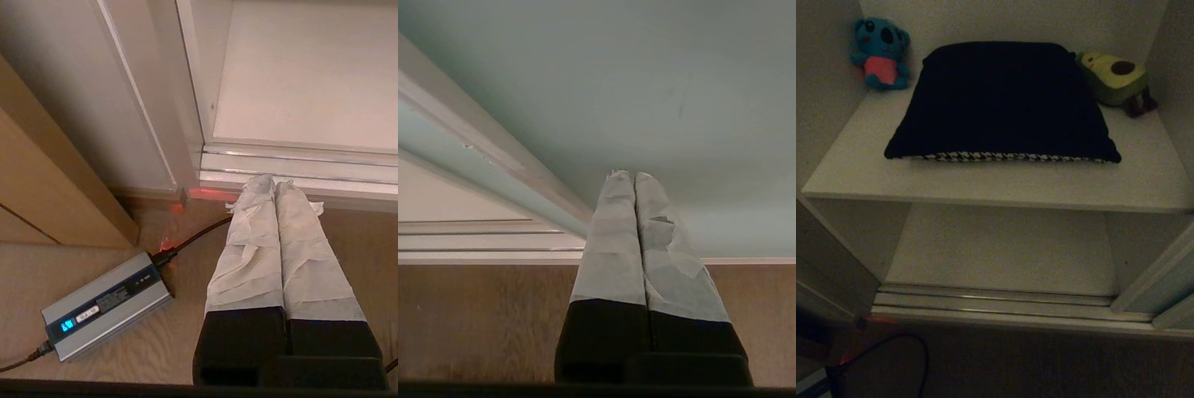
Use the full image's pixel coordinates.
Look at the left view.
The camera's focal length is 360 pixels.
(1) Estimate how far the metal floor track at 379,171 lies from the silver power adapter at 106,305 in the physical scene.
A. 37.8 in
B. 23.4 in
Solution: B. 23.4 in
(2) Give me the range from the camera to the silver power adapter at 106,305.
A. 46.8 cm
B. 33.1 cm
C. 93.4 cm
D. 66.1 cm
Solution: D. 66.1 cm
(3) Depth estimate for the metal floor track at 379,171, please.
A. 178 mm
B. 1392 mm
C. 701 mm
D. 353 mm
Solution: C. 701 mm
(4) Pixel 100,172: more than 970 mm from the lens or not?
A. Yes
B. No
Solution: B. No
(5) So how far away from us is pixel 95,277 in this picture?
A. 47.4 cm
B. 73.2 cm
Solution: B. 73.2 cm
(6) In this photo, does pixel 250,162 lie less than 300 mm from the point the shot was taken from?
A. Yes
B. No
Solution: B. No
